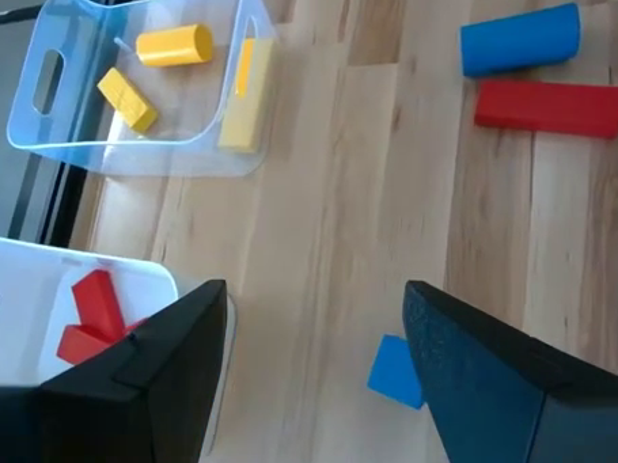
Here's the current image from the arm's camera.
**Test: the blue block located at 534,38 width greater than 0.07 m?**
No.

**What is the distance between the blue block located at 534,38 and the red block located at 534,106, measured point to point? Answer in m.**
0.039

